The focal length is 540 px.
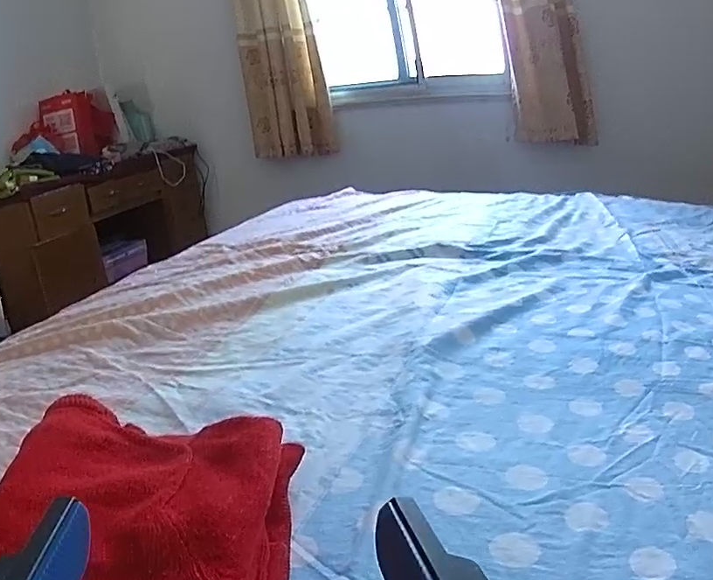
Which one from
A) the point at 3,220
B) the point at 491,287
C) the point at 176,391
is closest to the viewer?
the point at 176,391

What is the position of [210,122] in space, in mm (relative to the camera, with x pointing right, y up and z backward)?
(-708, 875, -2589)

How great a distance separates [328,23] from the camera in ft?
7.743

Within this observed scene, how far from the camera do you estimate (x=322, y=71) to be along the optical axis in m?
2.330

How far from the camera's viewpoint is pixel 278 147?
241.8cm

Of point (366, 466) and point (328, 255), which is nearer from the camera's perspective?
point (366, 466)

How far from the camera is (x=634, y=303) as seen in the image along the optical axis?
0.621 metres

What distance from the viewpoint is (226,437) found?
0.288 metres

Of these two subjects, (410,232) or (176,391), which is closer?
(176,391)

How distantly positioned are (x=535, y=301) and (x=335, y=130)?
6.347 feet

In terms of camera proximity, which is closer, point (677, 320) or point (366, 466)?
point (366, 466)

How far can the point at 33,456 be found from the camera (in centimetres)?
26.8

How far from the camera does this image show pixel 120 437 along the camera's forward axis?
1.018 feet

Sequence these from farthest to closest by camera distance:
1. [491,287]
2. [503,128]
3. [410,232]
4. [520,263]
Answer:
[503,128] → [410,232] → [520,263] → [491,287]

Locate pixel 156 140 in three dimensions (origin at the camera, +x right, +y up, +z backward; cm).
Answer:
(-98.9, 79.8, -256.8)

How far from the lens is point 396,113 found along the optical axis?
233.4 centimetres

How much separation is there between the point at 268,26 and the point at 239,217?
0.989 metres

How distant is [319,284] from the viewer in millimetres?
767

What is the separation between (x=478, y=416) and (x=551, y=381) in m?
0.094

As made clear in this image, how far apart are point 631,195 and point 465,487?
2.134 m

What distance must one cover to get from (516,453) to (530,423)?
0.148ft

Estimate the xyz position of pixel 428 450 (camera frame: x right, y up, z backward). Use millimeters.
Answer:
(56, -115, -381)

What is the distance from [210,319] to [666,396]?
532 millimetres
